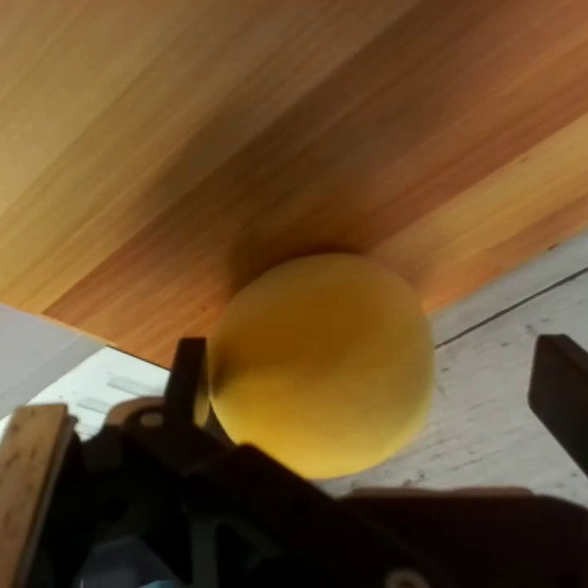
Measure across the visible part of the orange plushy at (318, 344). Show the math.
Real size ≈ 6.0 cm
Opposite edges: (308, 256), (333, 477)
Apparent size = √((333 − 308)² + (477 − 256)²) = 222 px
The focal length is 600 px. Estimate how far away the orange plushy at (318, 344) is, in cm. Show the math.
Depth = focal length × real size / apparent size = 600 × 6.0 / 222 = 16.2 cm
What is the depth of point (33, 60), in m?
0.121
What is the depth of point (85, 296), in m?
0.183
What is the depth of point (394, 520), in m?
0.090
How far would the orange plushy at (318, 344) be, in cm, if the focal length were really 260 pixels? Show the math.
Depth = focal length × real size / apparent size = 260 × 6.0 / 222 = 7.0 cm
